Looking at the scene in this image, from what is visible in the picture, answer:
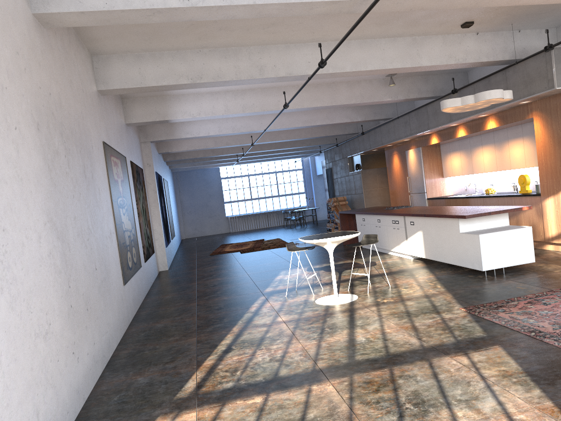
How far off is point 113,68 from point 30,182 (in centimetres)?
408

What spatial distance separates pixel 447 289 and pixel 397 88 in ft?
19.4

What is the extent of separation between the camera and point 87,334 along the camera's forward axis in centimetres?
469

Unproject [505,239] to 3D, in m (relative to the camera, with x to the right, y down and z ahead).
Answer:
(3.09, 0.27, 7.31)

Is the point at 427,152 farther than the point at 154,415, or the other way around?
the point at 427,152

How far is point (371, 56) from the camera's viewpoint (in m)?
7.99

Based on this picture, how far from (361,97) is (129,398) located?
8.53 metres

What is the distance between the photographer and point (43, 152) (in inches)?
160

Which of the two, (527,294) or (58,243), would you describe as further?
(527,294)

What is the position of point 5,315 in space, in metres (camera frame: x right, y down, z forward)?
(-1.76, 0.56, 2.89)

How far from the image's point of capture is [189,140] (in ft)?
52.0

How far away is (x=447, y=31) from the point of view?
809 cm

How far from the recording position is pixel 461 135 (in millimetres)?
11156

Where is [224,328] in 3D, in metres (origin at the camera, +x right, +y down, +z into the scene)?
(-0.98, 1.38, 6.22)

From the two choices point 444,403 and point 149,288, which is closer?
point 444,403

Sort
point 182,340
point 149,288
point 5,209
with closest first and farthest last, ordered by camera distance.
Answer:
point 5,209 → point 182,340 → point 149,288

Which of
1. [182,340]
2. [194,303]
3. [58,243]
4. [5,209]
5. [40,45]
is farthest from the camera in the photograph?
[194,303]

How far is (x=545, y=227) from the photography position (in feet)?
29.0

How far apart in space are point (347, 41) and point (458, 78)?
4707 mm

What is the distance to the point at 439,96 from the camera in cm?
1145

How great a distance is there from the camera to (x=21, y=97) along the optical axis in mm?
3709

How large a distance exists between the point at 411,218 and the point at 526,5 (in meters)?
4.02

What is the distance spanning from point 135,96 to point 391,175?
27.4 ft
